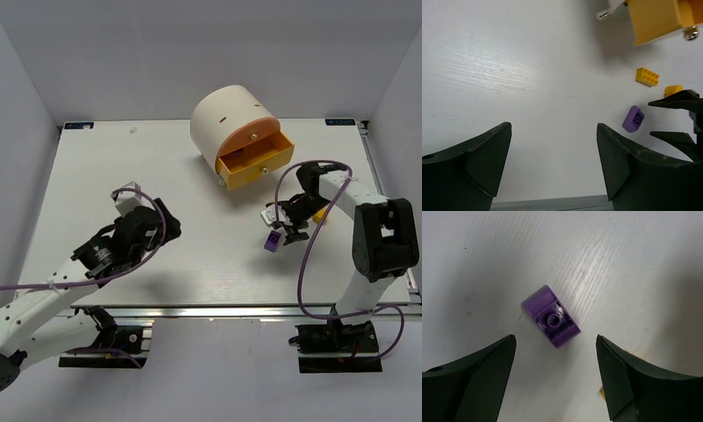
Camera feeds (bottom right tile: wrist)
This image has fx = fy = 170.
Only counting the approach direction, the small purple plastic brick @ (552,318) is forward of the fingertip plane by 2.7 cm.
